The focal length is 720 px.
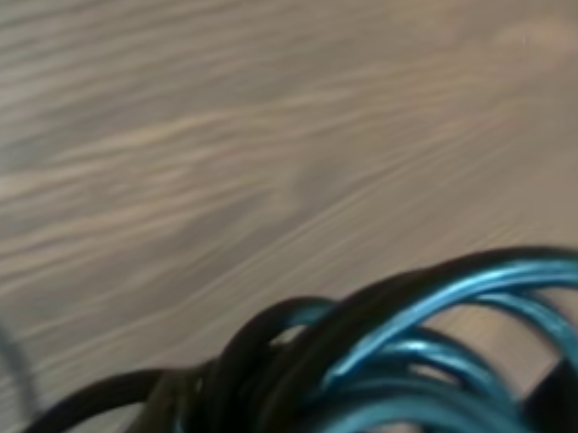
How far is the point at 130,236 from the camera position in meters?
0.345

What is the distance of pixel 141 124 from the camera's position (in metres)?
0.346

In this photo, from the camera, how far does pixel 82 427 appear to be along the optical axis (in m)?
0.331

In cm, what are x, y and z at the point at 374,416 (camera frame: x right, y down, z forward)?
(1.0, 2.4, 8.8)

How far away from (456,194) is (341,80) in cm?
17.1

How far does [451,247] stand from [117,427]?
32.7 cm

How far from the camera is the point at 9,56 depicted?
29.3 centimetres

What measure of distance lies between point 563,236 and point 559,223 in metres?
0.016

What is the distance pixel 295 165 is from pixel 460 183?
0.671 feet

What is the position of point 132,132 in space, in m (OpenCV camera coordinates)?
(-0.077, -0.041, 0.343)

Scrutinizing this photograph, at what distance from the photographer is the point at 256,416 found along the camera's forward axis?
0.284 ft

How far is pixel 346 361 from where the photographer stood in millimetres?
91

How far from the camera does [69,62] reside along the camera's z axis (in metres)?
0.314

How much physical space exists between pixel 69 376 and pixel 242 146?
0.155 metres

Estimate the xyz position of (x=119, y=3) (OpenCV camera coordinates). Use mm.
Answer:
(-82, -103, 333)

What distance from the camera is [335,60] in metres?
0.461

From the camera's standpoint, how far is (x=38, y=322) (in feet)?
1.019

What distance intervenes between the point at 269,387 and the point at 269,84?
1.115 feet
